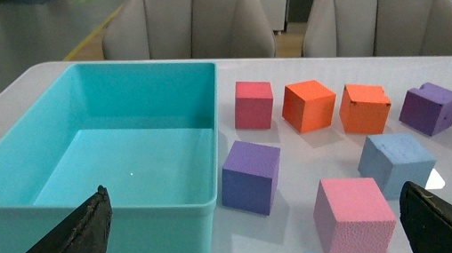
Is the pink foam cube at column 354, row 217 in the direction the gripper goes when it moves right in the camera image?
yes

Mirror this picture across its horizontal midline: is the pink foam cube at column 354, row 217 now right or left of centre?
right

